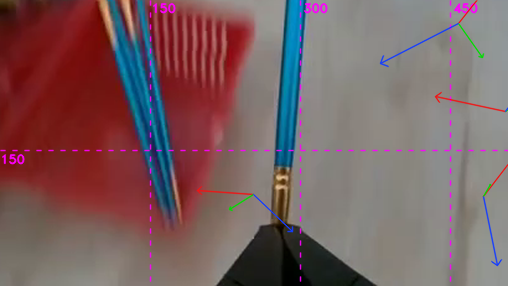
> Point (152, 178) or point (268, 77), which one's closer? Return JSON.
{"estimate": "point (152, 178)"}
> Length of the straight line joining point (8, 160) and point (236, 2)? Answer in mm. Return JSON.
{"estimate_mm": 229}
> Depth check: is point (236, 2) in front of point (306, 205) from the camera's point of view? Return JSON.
{"estimate": false}
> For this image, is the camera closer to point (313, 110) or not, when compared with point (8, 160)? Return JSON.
{"estimate": false}
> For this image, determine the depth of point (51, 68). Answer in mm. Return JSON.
{"estimate_mm": 240}
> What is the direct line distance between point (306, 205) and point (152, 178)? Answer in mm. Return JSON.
{"estimate_mm": 101}
